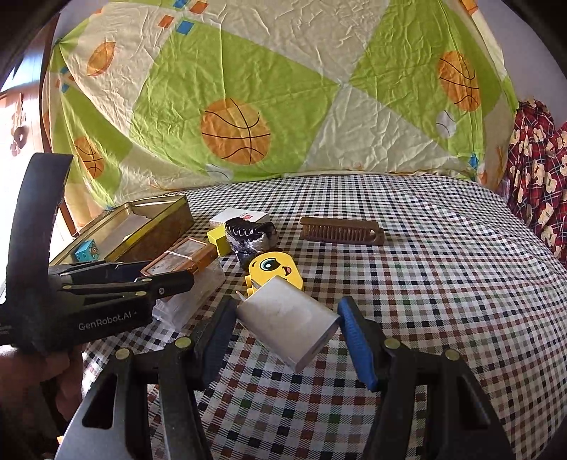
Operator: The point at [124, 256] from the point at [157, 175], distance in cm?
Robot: Roughly 38.2 centimeters.
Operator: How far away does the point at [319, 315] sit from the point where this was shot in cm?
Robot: Roughly 10.5 centimeters.
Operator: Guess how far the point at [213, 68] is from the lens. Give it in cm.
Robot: Roughly 32.7 centimeters.
